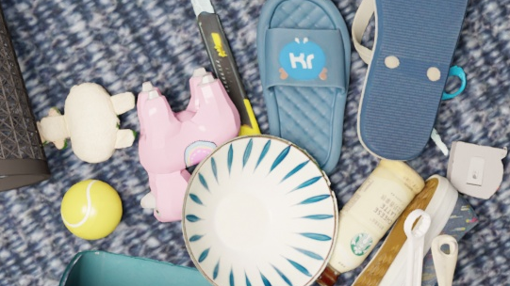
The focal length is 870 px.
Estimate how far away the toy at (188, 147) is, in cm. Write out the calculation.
Opposite edges: (201, 68), (160, 221)
Actual size ≈ 17.1 cm
Apparent size = √((201 − 160)² + (221 − 68)²) = 158 px
Distance = focal length × actual size ÷ apparent size = 870 × 17.1 ÷ 158 = 94.2 cm
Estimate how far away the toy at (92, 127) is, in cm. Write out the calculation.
Opposite edges: (38, 130), (133, 130)
Actual size ≈ 10.3 cm
Apparent size = 133 − 38 = 95 px
Distance = focal length × actual size ÷ apparent size = 870 × 10.3 ÷ 95 = 94.3 cm
